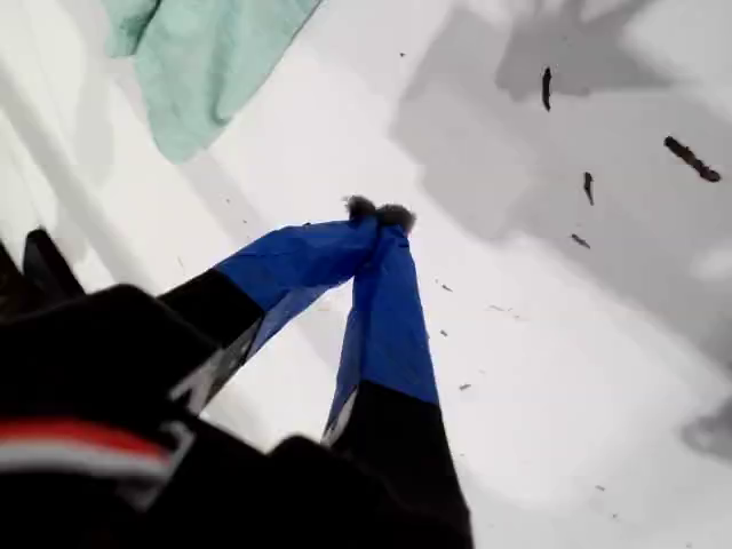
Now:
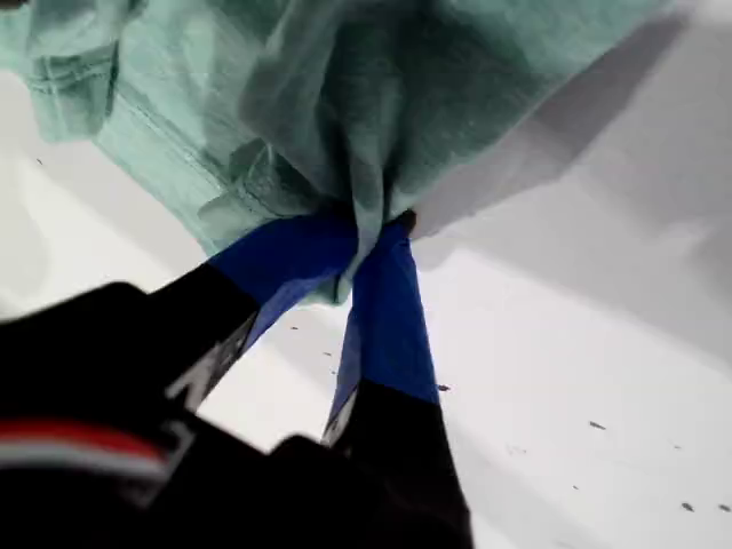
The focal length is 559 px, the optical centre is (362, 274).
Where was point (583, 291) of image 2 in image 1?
[429, 196]
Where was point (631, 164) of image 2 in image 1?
[444, 94]
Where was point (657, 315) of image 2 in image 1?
[469, 216]
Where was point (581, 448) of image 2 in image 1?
[440, 347]
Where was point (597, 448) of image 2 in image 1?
[449, 347]
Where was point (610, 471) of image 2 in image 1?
[458, 371]
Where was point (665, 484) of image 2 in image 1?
[492, 383]
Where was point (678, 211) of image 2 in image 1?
[470, 129]
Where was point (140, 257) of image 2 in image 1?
[189, 172]
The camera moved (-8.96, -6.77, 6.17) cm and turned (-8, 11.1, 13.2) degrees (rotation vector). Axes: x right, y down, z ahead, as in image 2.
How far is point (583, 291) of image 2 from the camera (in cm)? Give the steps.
In image 1: (429, 196)
Lens distortion: small
Corrected for the turn = (429, 196) rotated by (8, -11.1, -13.2) degrees = (292, 114)
Disparity in x = 292 − 583 = -291 px
Pixels from centre = 292 − 362 = -70 px
Depth = (focal length × move right − pixels from centre × move ahead) / disparity = (559 × (-8.96) − (-70) × 6.17) / (-291) = (-5008.64 − (-431.9)) / (-291) = -4576.74 / (-291) = 15.7 cm
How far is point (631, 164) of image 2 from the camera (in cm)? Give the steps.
In image 1: (444, 94)
Lens distortion: small
Corrected for the turn = (444, 94) rotated by (8, -11.1, -13.2) degrees = (283, 2)
Disparity in x = 283 − 631 = -348 px
Pixels from centre = 283 − 362 = -79 px
Depth = (focal length × move right − pixels from centre × move ahead) / disparity = (559 × (-8.96) − (-79) × 6.17) / (-348) = (-5008.64 − (-487.43)) / (-348) = -4521.21 / (-348) = 13.0 cm
